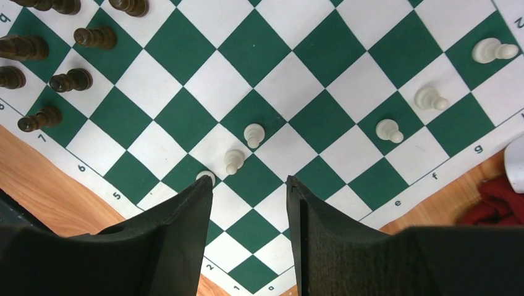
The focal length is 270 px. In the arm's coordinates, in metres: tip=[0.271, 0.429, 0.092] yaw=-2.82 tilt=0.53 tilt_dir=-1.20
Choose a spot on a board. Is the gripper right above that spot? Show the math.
Board: pixel (311, 68)
Going straight down, the gripper lands at: (254, 144)
Offset right in the image ≈ 0.040 m
Offset up in the image ≈ 0.058 m
Image right, in the arm's axes = (cos(yaw), sin(yaw)) = (cos(-2.82), sin(-2.82)) = (-0.949, -0.316)
Image up, in the arm's axes = (-sin(yaw), cos(yaw)) = (0.316, -0.949)
Move = offset right × image right + offset up × image up = 0.040 × (-0.949, -0.316) + 0.058 × (0.316, -0.949) = (-0.020, -0.068) m
Target = tip + move = (0.271, 0.429) + (-0.020, -0.068) = (0.251, 0.361) m
Length of the move = √((-0.020)² + (-0.068)²) = 0.071 m
Lined up (within 0.02 m)? 0.071 ≥ 0.02, so no
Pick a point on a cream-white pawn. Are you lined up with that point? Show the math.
Cream-white pawn: pixel (233, 157)
Going straight down, the gripper lands at: (254, 144)
Offset right in the image ≈ -0.016 m
Offset up in the image ≈ -0.009 m
Image right, in the arm's axes = (cos(yaw), sin(yaw)) = (cos(-2.82), sin(-2.82)) = (-0.949, -0.316)
Image up, in the arm's axes = (-sin(yaw), cos(yaw)) = (0.316, -0.949)
Move = offset right × image right + offset up × image up = -0.016 × (-0.949, -0.316) + (-0.009) × (0.316, -0.949) = (0.012, 0.014) m
Target = tip + move = (0.271, 0.429) + (0.012, 0.014) = (0.283, 0.443) m
Length of the move = √(0.012² + 0.014²) = 0.018 m
Lined up (within 0.02 m)? 0.018 < 0.02, so yes
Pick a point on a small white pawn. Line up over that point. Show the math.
Small white pawn: pixel (490, 50)
Going straight down, the gripper lands at: (254, 144)
Offset right in the image ≈ 0.155 m
Offset up in the image ≈ 0.070 m
Image right, in the arm's axes = (cos(yaw), sin(yaw)) = (cos(-2.82), sin(-2.82)) = (-0.949, -0.316)
Image up, in the arm's axes = (-sin(yaw), cos(yaw)) = (0.316, -0.949)
Move = offset right × image right + offset up × image up = 0.155 × (-0.949, -0.316) + 0.070 × (0.316, -0.949) = (-0.125, -0.115) m
Target = tip + move = (0.271, 0.429) + (-0.125, -0.115) = (0.146, 0.314) m
Length of the move = √((-0.125)² + (-0.115)²) = 0.170 m
Lined up before moving (within 0.02 m)? 0.170 ≥ 0.02, so no
